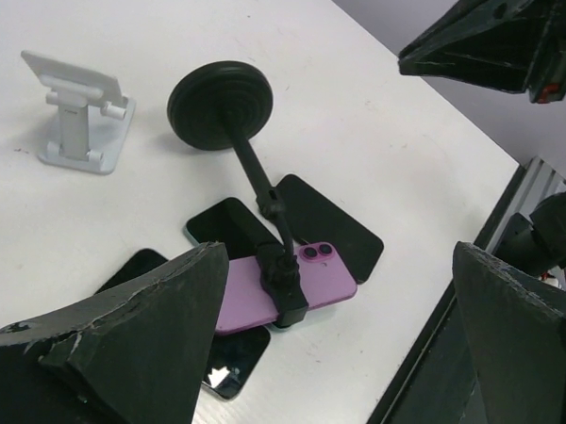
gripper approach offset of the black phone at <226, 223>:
17.2 cm
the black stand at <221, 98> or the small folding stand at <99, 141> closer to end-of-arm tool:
the black stand
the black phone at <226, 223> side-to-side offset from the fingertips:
left 11.9 cm
